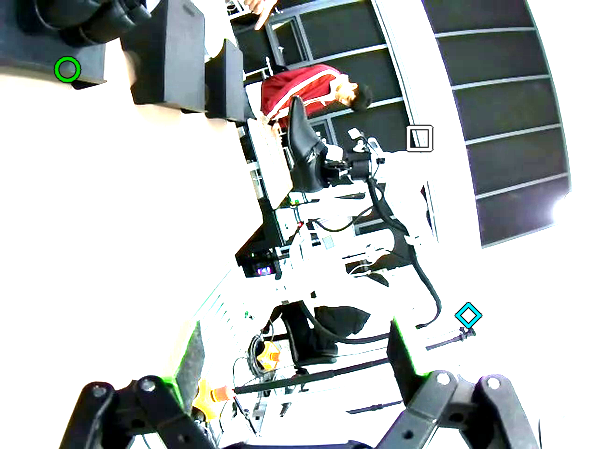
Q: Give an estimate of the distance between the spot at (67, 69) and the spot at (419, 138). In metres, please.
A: 4.49 m
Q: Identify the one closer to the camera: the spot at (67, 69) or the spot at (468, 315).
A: The spot at (67, 69)
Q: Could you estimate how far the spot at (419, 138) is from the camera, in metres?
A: 4.23 m
